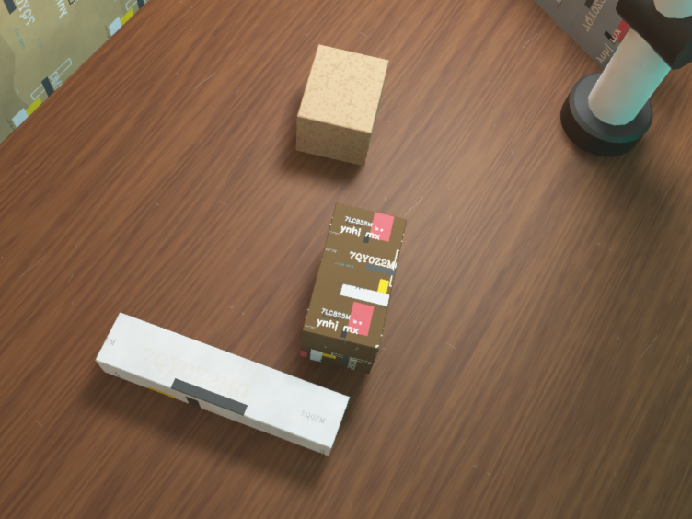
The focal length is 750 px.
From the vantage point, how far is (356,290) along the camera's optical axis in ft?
2.055

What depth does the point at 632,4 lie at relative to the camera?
0.647 meters

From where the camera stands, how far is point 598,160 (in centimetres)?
78.9

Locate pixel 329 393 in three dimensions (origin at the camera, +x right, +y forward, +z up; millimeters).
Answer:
(-14, 626, -112)

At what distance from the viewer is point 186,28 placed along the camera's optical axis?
0.817 meters

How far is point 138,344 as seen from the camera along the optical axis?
0.630 metres

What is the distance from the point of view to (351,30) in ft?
2.737

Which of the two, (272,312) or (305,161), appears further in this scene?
(305,161)

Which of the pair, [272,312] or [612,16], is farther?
[612,16]

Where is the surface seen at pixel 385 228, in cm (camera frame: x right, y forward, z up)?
(3.4, 65.2, 2.7)

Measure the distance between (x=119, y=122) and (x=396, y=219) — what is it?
31.3cm

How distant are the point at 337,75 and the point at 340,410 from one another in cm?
32.6

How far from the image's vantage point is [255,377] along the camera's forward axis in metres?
0.626

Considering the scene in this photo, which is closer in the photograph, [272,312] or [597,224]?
[272,312]

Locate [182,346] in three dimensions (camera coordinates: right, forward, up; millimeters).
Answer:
(-139, 632, -74)

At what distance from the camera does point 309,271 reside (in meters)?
0.711

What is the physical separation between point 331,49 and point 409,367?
32.3 centimetres

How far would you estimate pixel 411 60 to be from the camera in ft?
2.703

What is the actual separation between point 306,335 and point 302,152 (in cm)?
22.8

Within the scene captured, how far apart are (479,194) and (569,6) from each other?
25.2 centimetres

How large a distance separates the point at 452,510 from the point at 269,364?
0.202 meters
